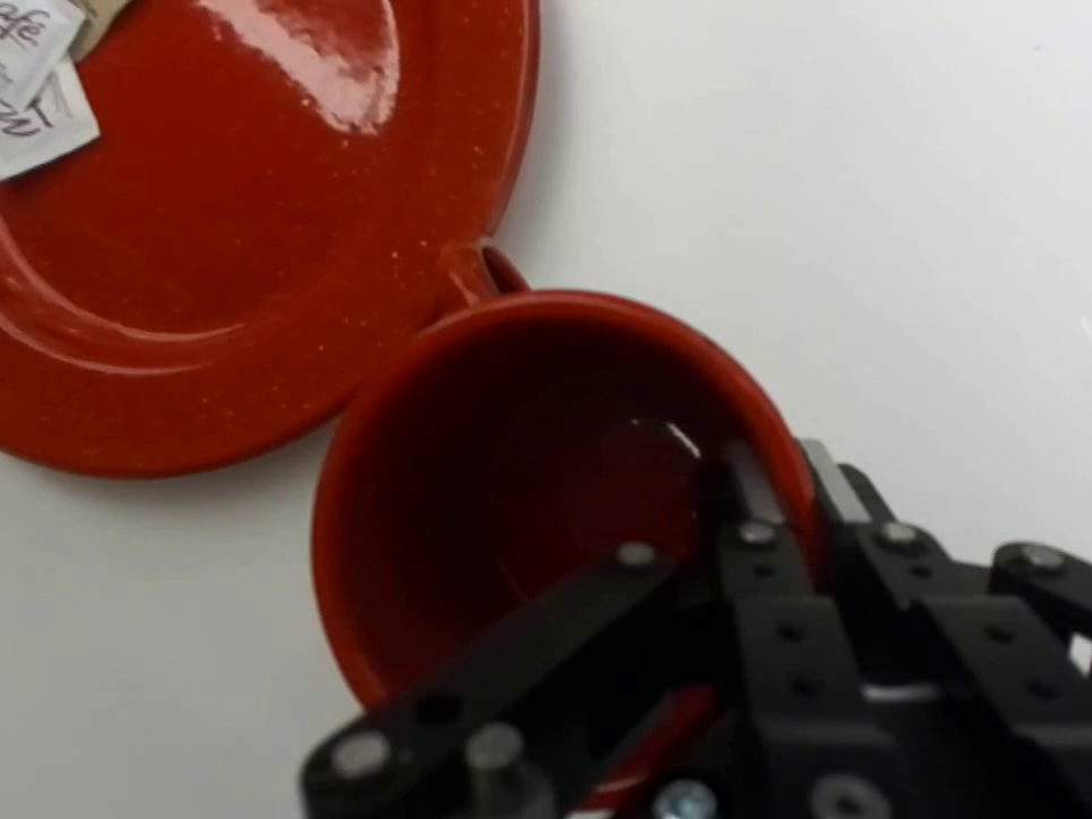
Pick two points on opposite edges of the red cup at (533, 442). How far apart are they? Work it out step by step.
Real size ≈ 8.0 cm
Edge pixels: (313, 520), (742, 370)
Apparent size = √((742 - 313)² + (520 - 370)²) = 454 px
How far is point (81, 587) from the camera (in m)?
0.280
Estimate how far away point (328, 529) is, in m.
0.147
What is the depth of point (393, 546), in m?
0.167
